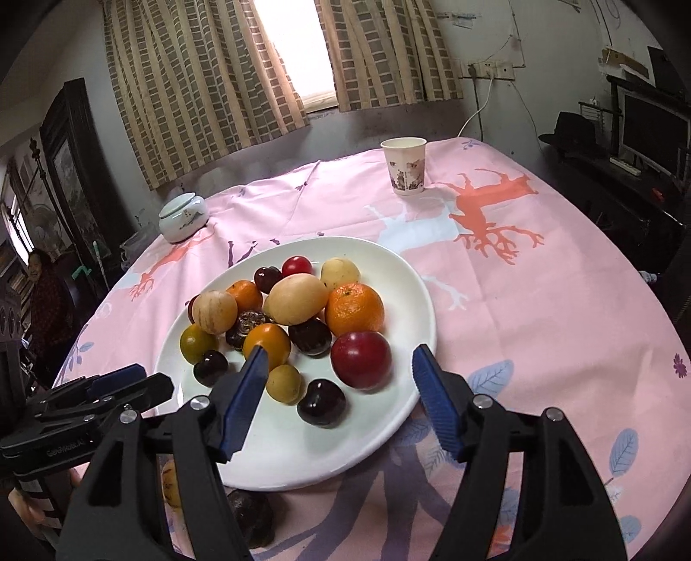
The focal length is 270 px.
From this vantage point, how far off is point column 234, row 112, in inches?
That's 31.5 in.
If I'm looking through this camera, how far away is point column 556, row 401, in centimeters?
12.0 cm or so.
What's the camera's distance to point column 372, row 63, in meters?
It's 0.681 m away.
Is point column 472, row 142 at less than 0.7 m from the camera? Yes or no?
yes
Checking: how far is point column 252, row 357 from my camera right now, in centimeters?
About 10.6 cm.
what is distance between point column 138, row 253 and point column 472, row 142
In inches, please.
Just about 51.9 in.
